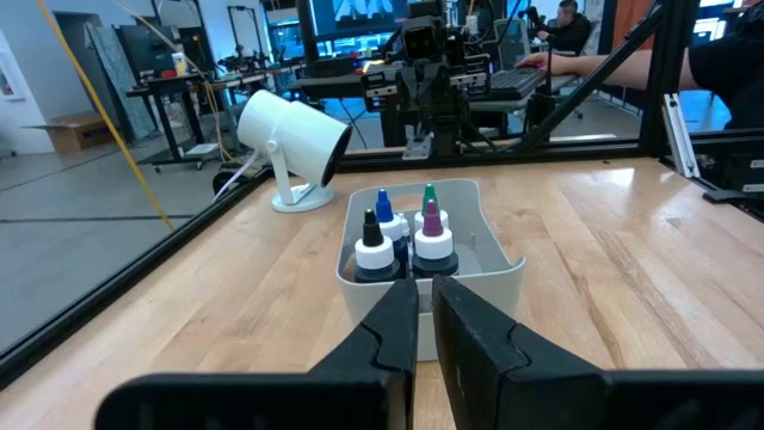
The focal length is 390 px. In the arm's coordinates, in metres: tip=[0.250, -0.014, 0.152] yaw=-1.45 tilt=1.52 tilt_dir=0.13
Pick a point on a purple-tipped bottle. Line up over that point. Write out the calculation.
Purple-tipped bottle: at (436, 258)
Where the gripper would land: below the picture
Error right in the picture ≈ 0.020 m
Error up in the picture ≈ 0.157 m
Picture right, in the arm's axes = (cos(yaw), sin(yaw)) = (cos(-1.45), sin(-1.45)) = (0.121, -0.993)
Picture up, in the arm's axes = (-sin(yaw), cos(yaw)) = (0.993, 0.121)
Move = error right × picture right + error up × picture up = 0.020 × (0.121, -0.993) + 0.157 × (0.993, 0.121) = (0.158, -0.001) m
Target = tip + move = (0.250, -0.014) + (0.158, -0.001) = (0.408, -0.015) m
Distance to move = √(0.158² + (-0.001)²) = 0.158 m
Already lined up (within 0.02 m)? 0.158 ≥ 0.02, so no
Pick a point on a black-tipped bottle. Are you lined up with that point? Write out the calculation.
Black-tipped bottle: at (377, 266)
Where the gripper would land: below the picture
Error right in the picture ≈ -0.023 m
Error up in the picture ≈ 0.152 m
Picture right, in the arm's axes = (cos(yaw), sin(yaw)) = (cos(-1.45), sin(-1.45)) = (0.121, -0.993)
Picture up, in the arm's axes = (-sin(yaw), cos(yaw)) = (0.993, 0.121)
Move = error right × picture right + error up × picture up = -0.023 × (0.121, -0.993) + 0.152 × (0.993, 0.121) = (0.148, 0.041) m
Target = tip + move = (0.250, -0.014) + (0.148, 0.041) = (0.398, 0.027) m
Distance to move = √(0.148² + 0.041²) = 0.154 m
Lined up (within 0.02 m)? 0.154 ≥ 0.02, so no
